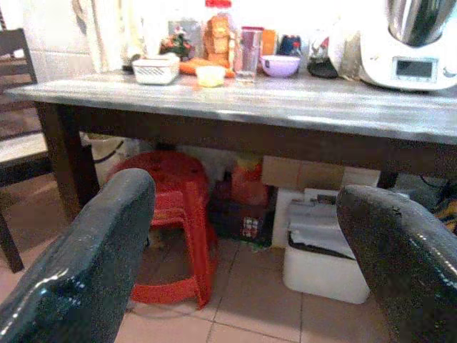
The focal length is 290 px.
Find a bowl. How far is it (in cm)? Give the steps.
Location: (276, 66)
Edge pixels: (262, 66), (298, 66)
Apparent span = 298 - 262 = 36 px
Physical span ≈ 12.1 cm
Depth = focal length × physical span / apparent span = 290 × 12.1 / 36 = 97.5 cm
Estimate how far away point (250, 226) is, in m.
1.249
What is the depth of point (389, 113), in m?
0.604
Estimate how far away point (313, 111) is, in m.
0.592
